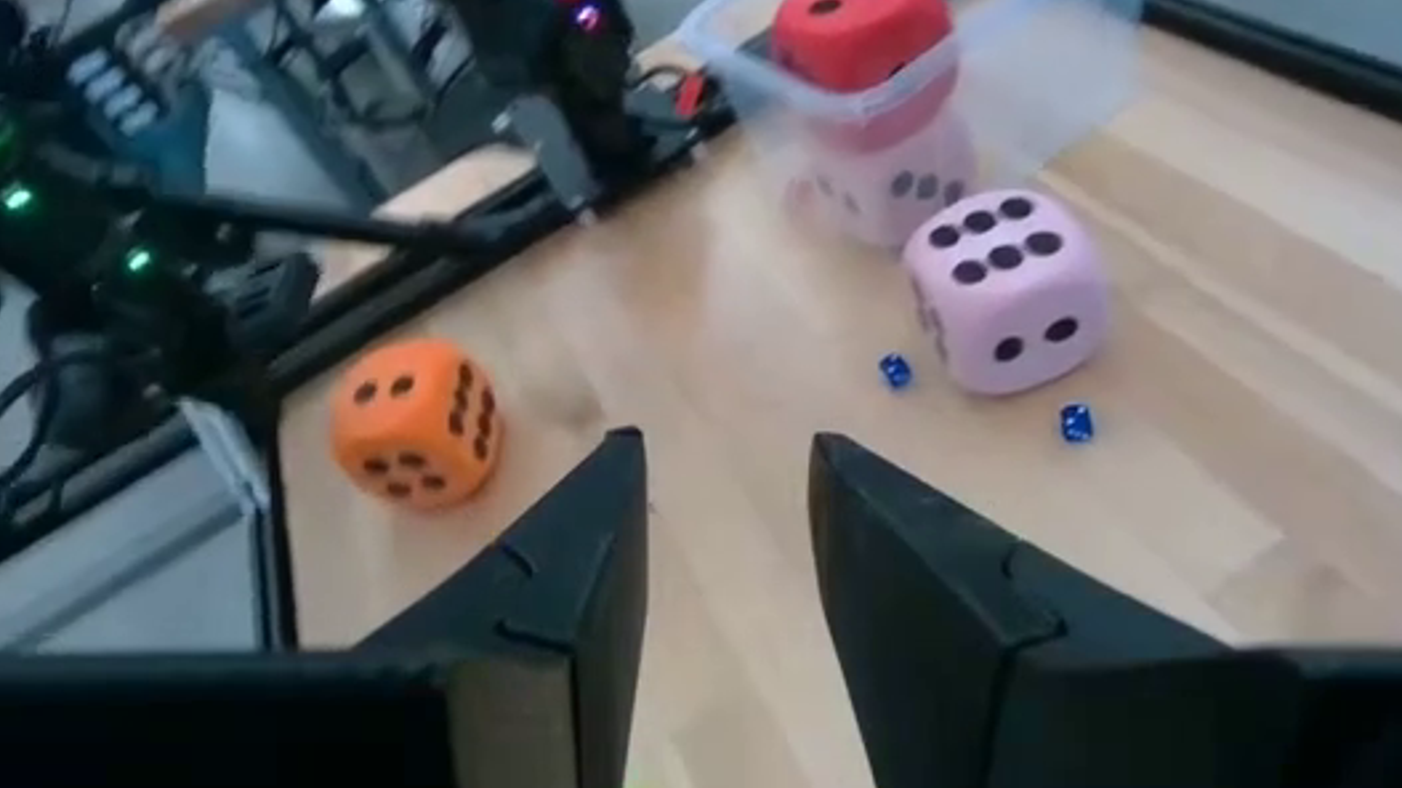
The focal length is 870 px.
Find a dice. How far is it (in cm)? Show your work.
Position in the image: (413, 416)
Endpoints: (331, 423), (504, 423)
Span in the image = 504 − 331 = 173 px
True span ≈ 10.7 cm
Distance = focal length × true span / span in the image = 870 × 10.7 / 173 = 53.8 cm
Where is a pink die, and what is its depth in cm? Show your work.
Position in the image: (998, 259)
Endpoints: (966, 201), (1054, 377)
Span in the image = √((1054 − 966)² + (377 − 201)²) = 197 px
True span ≈ 10.3 cm
Distance = focal length × true span / span in the image = 870 × 10.3 / 197 = 45.5 cm
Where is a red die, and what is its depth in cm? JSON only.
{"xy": [863, 17], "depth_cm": 45.7}
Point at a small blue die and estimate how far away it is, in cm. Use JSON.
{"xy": [1076, 416], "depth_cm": 43.2}
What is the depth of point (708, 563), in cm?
46.6
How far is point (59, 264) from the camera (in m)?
0.41
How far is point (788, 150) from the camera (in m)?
0.56
